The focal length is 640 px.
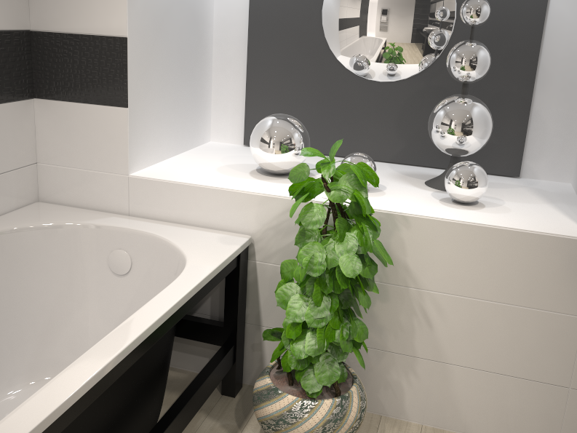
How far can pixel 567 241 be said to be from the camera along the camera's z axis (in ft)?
7.28

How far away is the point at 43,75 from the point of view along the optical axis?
264 centimetres

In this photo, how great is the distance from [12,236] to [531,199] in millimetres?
2069

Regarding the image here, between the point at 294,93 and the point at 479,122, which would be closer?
the point at 479,122

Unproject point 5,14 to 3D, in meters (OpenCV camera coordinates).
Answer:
(-1.10, -0.78, 2.45)

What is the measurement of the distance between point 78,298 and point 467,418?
5.28 ft

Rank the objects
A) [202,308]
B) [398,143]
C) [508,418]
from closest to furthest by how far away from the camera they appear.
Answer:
[508,418] < [202,308] < [398,143]

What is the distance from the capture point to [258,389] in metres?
2.32

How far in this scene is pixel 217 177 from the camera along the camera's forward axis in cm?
269

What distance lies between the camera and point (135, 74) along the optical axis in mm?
2588

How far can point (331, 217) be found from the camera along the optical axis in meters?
2.44

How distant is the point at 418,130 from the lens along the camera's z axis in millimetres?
3072

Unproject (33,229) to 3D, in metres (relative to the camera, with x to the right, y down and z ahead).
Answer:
(-1.00, 0.05, 2.52)

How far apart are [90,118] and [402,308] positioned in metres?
1.47

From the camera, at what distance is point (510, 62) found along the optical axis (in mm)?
2875

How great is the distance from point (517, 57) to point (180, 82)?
60.0 inches

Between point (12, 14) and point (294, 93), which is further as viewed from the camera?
point (294, 93)

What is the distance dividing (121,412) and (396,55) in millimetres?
1960

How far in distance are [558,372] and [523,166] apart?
103 centimetres

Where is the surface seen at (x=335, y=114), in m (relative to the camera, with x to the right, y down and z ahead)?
(0.23, -0.50, 3.17)

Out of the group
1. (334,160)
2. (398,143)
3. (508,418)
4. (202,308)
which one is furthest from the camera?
(398,143)

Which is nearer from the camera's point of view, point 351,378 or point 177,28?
point 351,378

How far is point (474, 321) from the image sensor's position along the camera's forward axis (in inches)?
94.2
